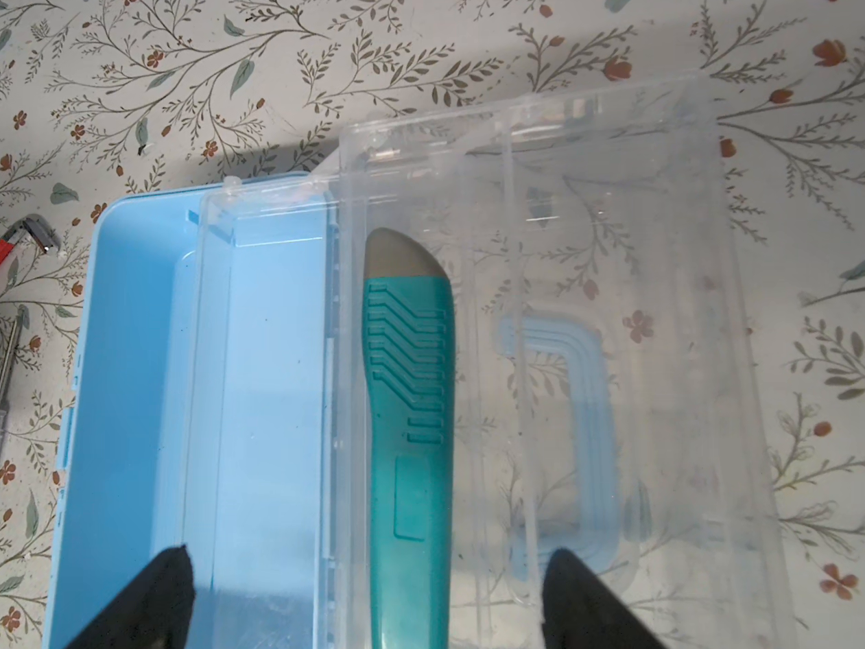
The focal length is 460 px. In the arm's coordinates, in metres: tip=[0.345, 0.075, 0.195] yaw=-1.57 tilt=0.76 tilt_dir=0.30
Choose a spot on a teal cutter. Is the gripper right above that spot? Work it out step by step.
Teal cutter: at (409, 453)
Where the gripper would land: (411, 523)
Offset right in the image ≈ 0.000 m
Offset up in the image ≈ 0.021 m
Image right, in the arm's axes = (cos(yaw), sin(yaw)) = (cos(-1.57), sin(-1.57)) = (0.001, -1.000)
Image up, in the arm's axes = (-sin(yaw), cos(yaw)) = (1.000, 0.001)
Move = offset right · image right + offset up · image up = 0.000 · (0.001, -1.000) + 0.021 · (1.000, 0.001) = (0.021, 0.000) m
Goal = tip + move = (0.345, 0.075) + (0.021, 0.000) = (0.366, 0.075) m
Length of the move = √(0.021² + 0.000²) = 0.021 m
Lined up (within 0.02 m)? 0.021 ≥ 0.02, so no
